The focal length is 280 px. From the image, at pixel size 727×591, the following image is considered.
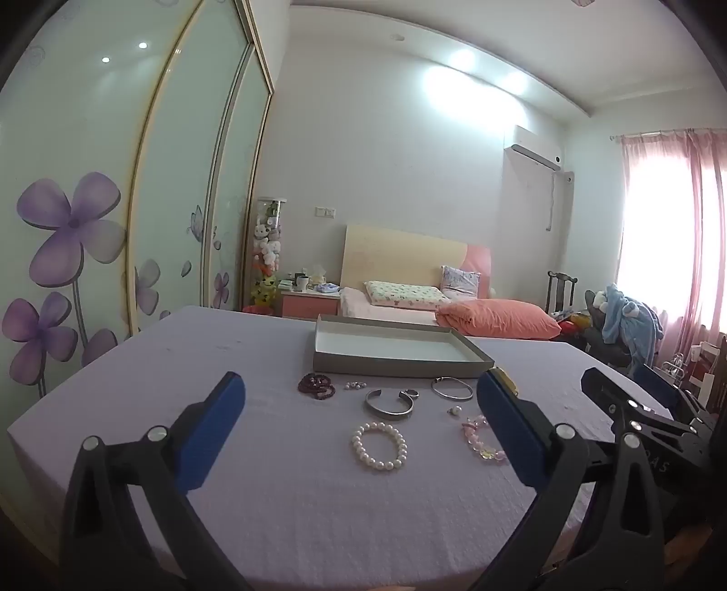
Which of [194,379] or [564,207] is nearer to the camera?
[194,379]

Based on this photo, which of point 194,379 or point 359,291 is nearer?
point 194,379

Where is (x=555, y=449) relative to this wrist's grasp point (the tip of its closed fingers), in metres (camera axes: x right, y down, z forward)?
(0.056, 0.009, -0.074)

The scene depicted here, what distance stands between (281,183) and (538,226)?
2813 millimetres

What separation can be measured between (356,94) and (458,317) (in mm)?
2224

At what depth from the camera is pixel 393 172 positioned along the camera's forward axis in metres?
2.39

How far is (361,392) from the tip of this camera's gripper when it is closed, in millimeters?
280

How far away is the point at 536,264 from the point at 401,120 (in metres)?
2.19

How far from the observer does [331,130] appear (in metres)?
2.22

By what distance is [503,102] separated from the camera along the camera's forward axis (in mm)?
2341

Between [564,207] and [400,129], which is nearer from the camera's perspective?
[400,129]

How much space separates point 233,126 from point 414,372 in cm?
184.9

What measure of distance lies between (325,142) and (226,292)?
1561 mm

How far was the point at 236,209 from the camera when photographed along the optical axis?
194.2cm

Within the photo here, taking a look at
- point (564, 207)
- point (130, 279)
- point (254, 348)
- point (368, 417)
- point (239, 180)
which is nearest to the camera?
point (368, 417)

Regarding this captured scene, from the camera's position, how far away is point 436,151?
2.39 m

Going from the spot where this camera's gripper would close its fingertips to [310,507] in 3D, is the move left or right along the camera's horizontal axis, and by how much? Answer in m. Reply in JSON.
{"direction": "left", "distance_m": 0.043}

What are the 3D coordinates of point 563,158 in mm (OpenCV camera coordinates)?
(2582, -1772, 2561)

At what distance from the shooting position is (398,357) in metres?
0.53

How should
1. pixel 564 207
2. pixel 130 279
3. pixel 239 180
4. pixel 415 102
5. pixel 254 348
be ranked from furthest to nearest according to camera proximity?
pixel 564 207 > pixel 415 102 > pixel 239 180 > pixel 130 279 > pixel 254 348

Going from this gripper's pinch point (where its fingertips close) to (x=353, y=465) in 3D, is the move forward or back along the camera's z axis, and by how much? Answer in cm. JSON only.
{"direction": "forward", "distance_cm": 11.3}

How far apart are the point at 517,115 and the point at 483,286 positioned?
7.015 ft

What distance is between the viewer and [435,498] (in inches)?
8.03

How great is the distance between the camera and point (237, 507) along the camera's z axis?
0.16m

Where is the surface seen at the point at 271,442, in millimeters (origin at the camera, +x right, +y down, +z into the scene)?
(-97, 153, 256)

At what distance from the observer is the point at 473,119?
2.36 m

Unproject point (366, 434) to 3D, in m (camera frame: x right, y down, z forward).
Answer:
(0.005, 0.159, 0.296)
